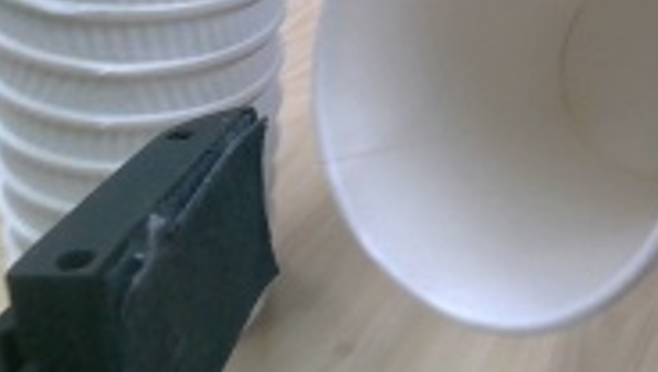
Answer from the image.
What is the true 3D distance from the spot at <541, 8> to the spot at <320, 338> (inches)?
5.8 inches
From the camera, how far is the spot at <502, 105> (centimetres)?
17.2 centimetres
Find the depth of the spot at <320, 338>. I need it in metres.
0.271 metres
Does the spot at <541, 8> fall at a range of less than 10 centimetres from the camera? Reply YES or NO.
NO
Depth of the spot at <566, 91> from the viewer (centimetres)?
17.7 centimetres
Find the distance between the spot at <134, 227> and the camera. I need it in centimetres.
7.6 centimetres
